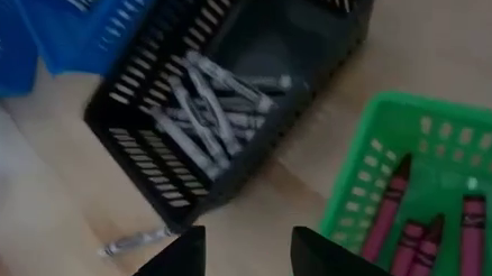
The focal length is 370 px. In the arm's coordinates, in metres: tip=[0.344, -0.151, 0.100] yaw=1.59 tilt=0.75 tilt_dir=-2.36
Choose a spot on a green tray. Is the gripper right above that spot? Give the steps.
Green tray: pixel (397, 190)
Spot straight below the gripper: (344, 243)
Offset right in the picture ≈ 0.028 m
Offset up in the picture ≈ 0.025 m
Picture right, in the arm's axes = (cos(yaw), sin(yaw)) = (cos(1.59), sin(1.59)) = (-0.019, 1.000)
Picture up, in the arm's axes = (-sin(yaw), cos(yaw)) = (-1.000, -0.019)
Move = offset right * picture right + offset up * picture up = 0.028 * (-0.019, 1.000) + 0.025 * (-1.000, -0.019) = (-0.026, 0.028) m
Target = tip + move = (0.344, -0.151) + (-0.026, 0.028) = (0.318, -0.123) m
Distance to move = sqrt((-0.026)^2 + 0.028^2) = 0.038 m
Lined up (within 0.02 m)? 0.038 >= 0.02, so no
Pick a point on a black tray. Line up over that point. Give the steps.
Black tray: pixel (196, 101)
Spot straight below the gripper: (344, 243)
Offset right in the picture ≈ -0.085 m
Offset up in the picture ≈ 0.093 m
Picture right, in the arm's axes = (cos(yaw), sin(yaw)) = (cos(1.59), sin(1.59)) = (-0.019, 1.000)
Picture up, in the arm's axes = (-sin(yaw), cos(yaw)) = (-1.000, -0.019)
Move = offset right * picture right + offset up * picture up = -0.085 * (-0.019, 1.000) + 0.093 * (-1.000, -0.019) = (-0.091, -0.087) m
Target = tip + move = (0.344, -0.151) + (-0.091, -0.087) = (0.253, -0.238) m
Distance to move = sqrt((-0.091)^2 + (-0.087)^2) = 0.126 m
Lined up to begin with (within 0.02 m)? 0.126 >= 0.02, so no
